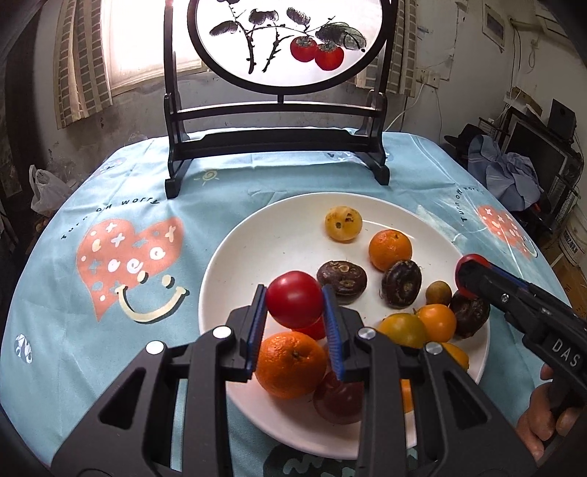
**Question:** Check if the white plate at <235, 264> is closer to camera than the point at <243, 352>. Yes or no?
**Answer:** No

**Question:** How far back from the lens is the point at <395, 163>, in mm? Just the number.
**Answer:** 412

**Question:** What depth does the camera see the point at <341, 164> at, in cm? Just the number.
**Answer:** 38.0

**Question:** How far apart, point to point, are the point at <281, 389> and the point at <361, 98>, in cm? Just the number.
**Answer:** 107.9

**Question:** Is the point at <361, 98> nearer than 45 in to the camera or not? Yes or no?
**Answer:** Yes

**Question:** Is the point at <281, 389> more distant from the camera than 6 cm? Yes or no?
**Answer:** Yes

